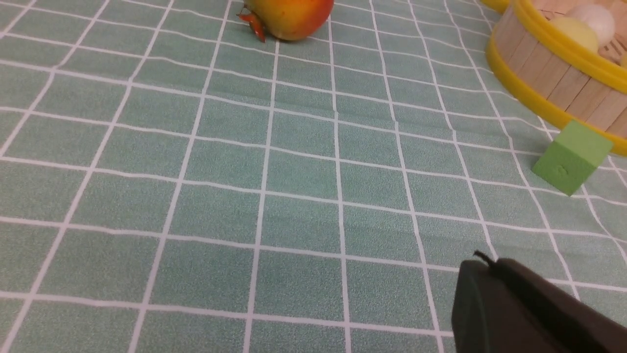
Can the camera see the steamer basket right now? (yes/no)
yes
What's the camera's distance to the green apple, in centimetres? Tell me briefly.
I can't answer that: there isn't a green apple in the photo.
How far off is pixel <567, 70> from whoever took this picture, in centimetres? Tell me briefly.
36.6 cm.
